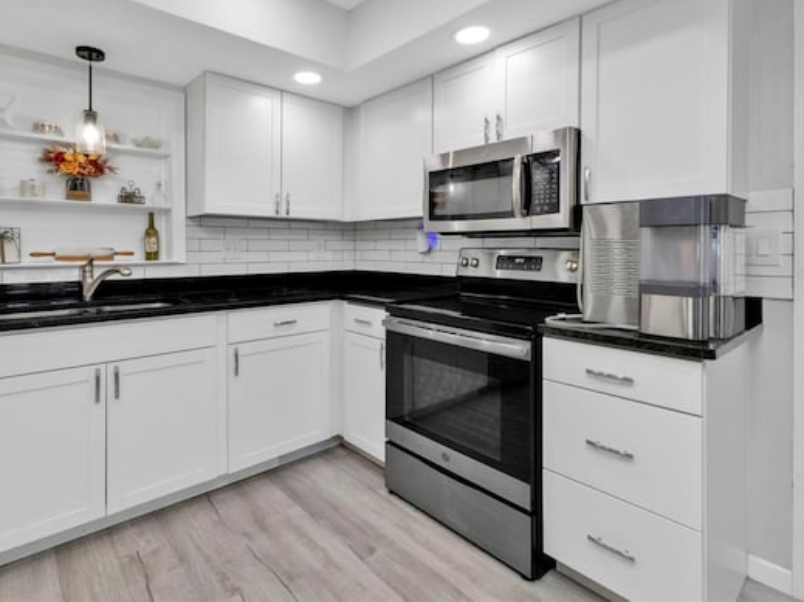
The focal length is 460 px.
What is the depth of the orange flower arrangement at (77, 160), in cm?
245.1
